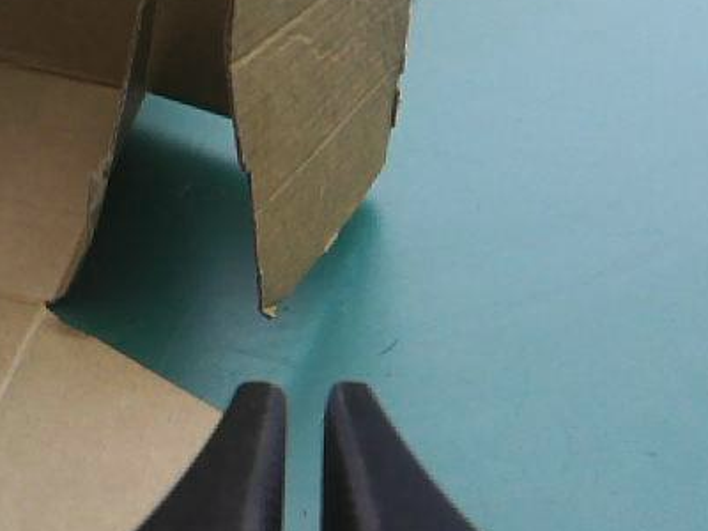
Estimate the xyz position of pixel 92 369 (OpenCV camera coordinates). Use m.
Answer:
(-0.084, 0.033, 0.280)

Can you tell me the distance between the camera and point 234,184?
0.329m

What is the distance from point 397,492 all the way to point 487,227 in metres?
0.242

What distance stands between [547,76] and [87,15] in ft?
0.622

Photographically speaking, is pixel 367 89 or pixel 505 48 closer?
pixel 367 89

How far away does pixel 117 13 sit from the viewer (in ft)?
0.989

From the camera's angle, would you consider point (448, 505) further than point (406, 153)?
No

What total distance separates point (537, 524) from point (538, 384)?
4.5cm

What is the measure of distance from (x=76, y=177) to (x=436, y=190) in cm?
13.5

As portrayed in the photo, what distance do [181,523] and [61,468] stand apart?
19.7cm

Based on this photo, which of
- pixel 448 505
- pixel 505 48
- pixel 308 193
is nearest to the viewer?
pixel 448 505

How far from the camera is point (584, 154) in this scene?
35.0 centimetres

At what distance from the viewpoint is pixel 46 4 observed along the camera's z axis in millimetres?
305

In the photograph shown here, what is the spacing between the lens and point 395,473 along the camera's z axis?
9.5 centimetres

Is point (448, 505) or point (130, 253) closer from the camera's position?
point (448, 505)

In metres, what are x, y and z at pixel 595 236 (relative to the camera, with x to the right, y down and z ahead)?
(0.088, -0.011, 0.327)

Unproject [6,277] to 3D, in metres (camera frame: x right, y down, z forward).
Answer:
(-0.120, 0.004, 0.295)

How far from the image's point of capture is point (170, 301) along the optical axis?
0.977ft

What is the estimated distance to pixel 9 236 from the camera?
30.3 cm

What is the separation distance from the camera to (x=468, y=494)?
0.270 metres

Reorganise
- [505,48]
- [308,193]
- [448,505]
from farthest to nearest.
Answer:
[505,48] > [308,193] > [448,505]

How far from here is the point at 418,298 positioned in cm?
30.6

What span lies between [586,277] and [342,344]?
9.1cm
